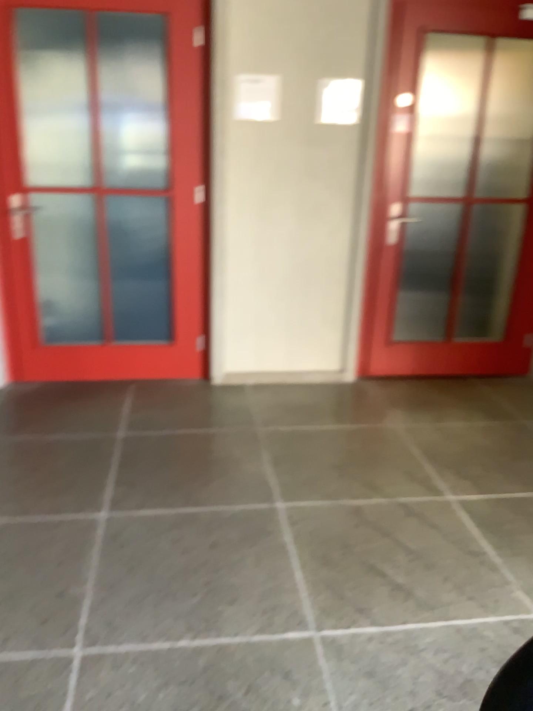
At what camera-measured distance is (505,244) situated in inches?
159

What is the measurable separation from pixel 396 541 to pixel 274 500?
523 mm

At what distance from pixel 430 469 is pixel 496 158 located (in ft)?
6.13

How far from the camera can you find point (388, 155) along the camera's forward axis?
3.42 m

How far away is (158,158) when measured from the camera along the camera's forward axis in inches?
129

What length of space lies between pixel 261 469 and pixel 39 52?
9.73 ft

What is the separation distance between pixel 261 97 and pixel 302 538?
2.25 meters

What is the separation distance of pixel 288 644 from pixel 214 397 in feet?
5.95

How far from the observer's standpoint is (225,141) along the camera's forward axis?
10.5ft

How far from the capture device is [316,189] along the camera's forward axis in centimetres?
336

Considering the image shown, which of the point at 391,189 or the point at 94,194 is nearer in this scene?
the point at 94,194

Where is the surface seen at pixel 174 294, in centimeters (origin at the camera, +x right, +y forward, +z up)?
(-54, 350, 34)

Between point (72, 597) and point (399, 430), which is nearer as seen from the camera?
point (72, 597)

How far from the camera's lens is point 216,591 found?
6.44ft

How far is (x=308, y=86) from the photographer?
3178mm

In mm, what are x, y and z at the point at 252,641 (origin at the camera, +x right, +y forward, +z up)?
(-44, 1772, -849)

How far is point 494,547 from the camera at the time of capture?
2238mm

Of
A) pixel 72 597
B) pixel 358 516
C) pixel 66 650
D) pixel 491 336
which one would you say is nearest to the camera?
pixel 66 650

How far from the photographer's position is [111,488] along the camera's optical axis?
251 centimetres

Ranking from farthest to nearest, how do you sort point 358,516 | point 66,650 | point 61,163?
point 61,163, point 358,516, point 66,650

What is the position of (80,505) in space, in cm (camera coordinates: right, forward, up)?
(-74, 239, -60)

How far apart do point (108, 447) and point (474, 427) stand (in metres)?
1.90

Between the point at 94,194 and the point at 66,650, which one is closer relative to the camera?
the point at 66,650
